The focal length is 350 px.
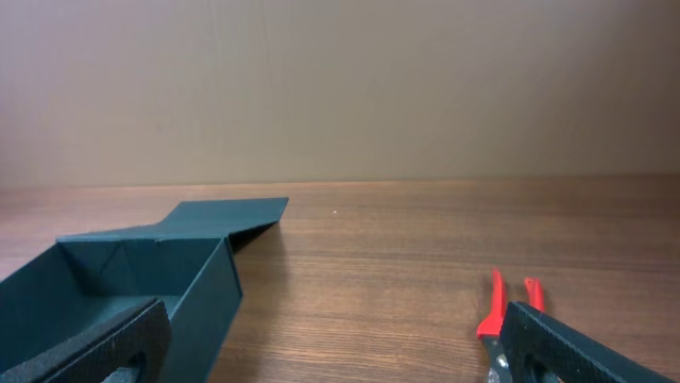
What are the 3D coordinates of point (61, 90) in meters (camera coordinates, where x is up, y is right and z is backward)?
(0.184, -0.511, -0.632)

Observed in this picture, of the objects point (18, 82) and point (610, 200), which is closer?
point (610, 200)

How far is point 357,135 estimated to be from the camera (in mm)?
599

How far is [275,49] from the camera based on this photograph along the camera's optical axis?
547 millimetres

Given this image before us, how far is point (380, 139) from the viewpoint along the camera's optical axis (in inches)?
23.53

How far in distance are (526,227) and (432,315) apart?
21.3cm

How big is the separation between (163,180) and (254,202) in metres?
0.240

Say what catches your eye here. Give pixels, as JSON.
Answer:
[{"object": "red pliers", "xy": [497, 309]}]

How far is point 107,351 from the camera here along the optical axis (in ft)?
0.230

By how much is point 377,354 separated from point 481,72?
0.435 m

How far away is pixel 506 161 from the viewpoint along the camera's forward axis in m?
0.585

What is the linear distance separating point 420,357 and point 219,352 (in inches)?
7.12

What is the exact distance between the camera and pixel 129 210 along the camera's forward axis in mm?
613

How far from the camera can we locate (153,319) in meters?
0.087

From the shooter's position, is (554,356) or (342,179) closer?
(554,356)

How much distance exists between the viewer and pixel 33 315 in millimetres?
338

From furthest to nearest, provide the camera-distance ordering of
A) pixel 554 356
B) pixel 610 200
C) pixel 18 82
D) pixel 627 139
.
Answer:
pixel 18 82 > pixel 627 139 > pixel 610 200 > pixel 554 356

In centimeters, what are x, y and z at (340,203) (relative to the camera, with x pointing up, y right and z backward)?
(-2.1, 0.6, -56.2)
